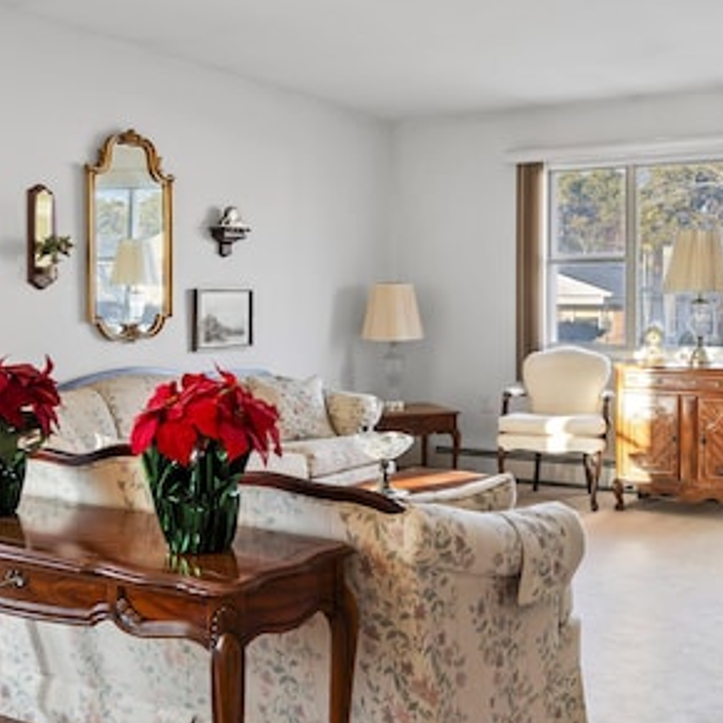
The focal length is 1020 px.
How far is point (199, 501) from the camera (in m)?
2.152
